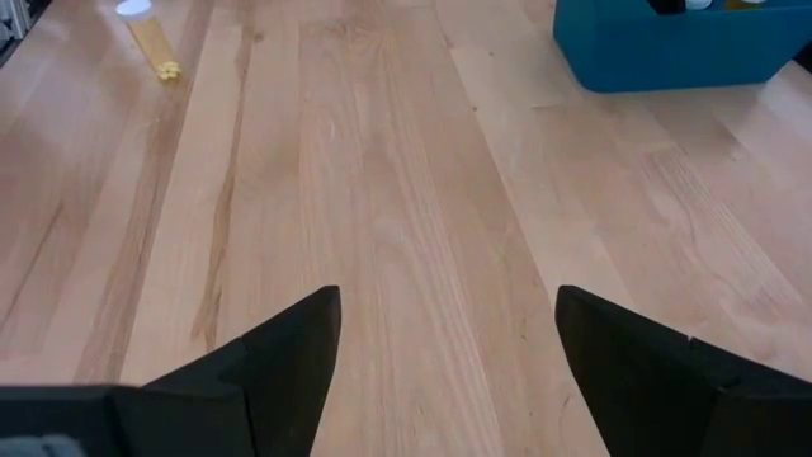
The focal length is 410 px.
Gripper needs to face the yellowish bottle near (145, 20). What's the shift across and up/down? Reply in plain English. Answer: Needs 21.9 cm to the left and 9.8 cm up to point at the yellowish bottle near (145, 20).
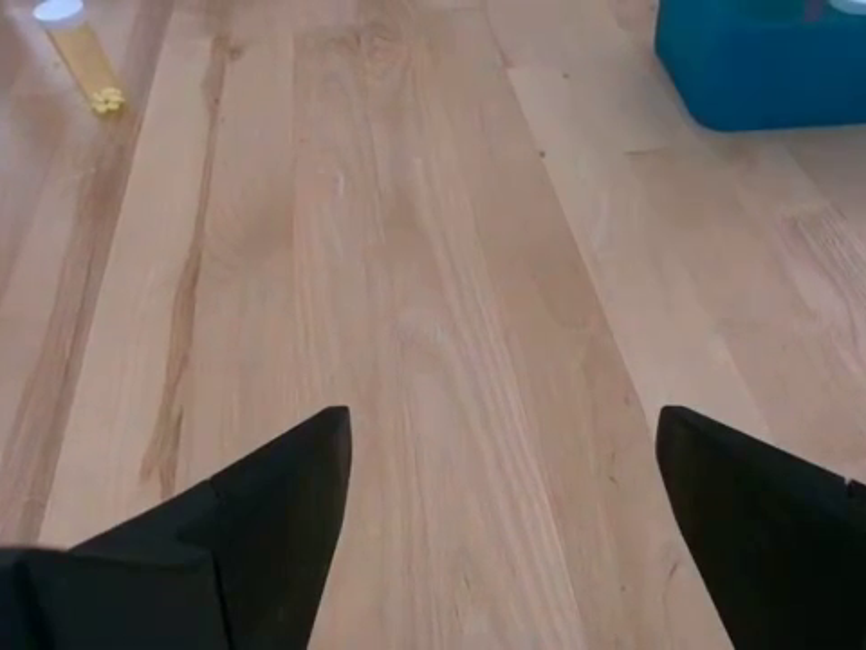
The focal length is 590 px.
Gripper needs to face the yellowish bottle near (80, 47). What's the shift across and up/down? Reply in plain English. Answer: Needs 22.2 cm to the left and 9.0 cm up to point at the yellowish bottle near (80, 47).
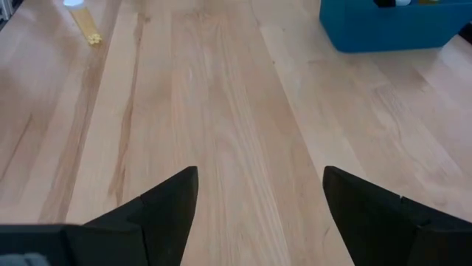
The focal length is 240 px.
Gripper needs to face the yellowish bottle near (79, 11). What's the shift across and up/down? Reply in plain English. Answer: Needs 22.5 cm to the left and 9.9 cm up to point at the yellowish bottle near (79, 11).
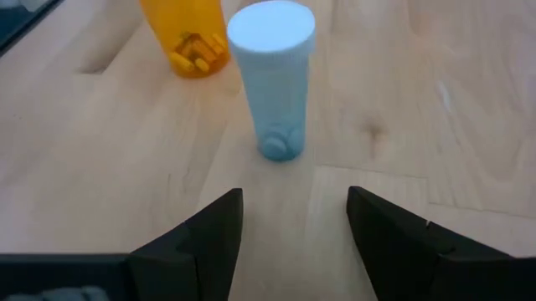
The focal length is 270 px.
Gripper needs to face the orange bottle near (187, 22). What's the shift across and up/down? Reply in plain English. Answer: Needs 5.1 cm to the left and 6.9 cm up to point at the orange bottle near (187, 22).
